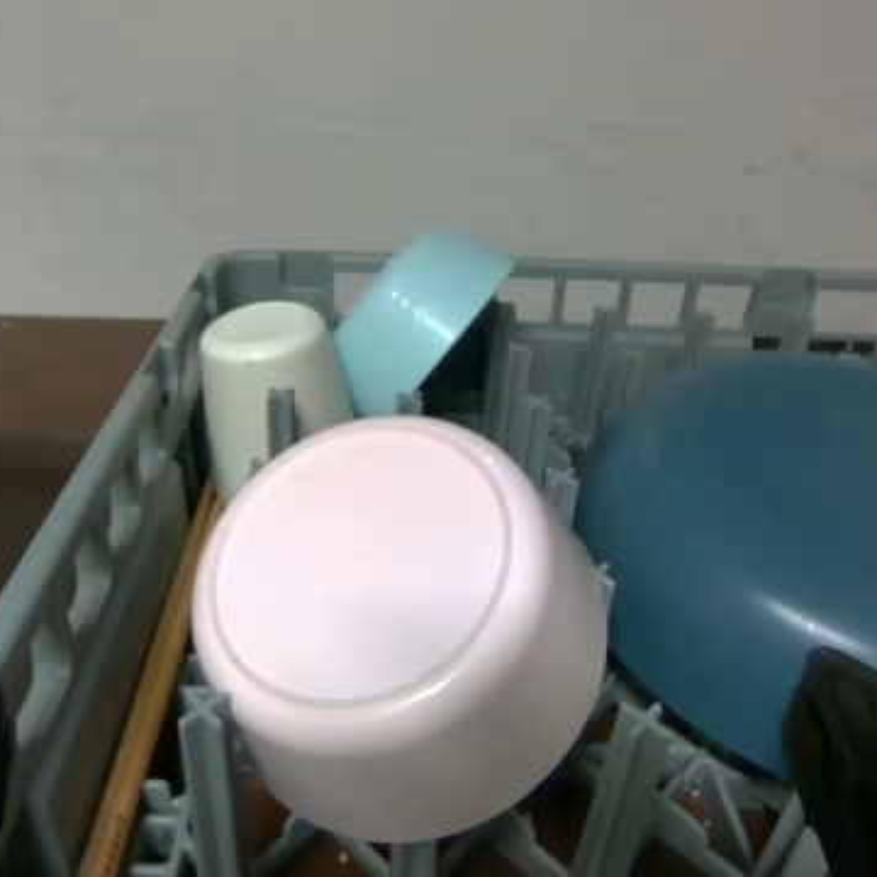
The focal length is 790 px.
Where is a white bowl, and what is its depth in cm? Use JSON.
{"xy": [400, 617], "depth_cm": 18.1}
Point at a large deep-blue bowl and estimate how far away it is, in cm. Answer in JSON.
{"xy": [822, 510], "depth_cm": 26.2}
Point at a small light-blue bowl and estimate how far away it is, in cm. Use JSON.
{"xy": [437, 281], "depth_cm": 38.4}
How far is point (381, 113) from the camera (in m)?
0.545
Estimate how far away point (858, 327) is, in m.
0.536
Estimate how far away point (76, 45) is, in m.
0.525
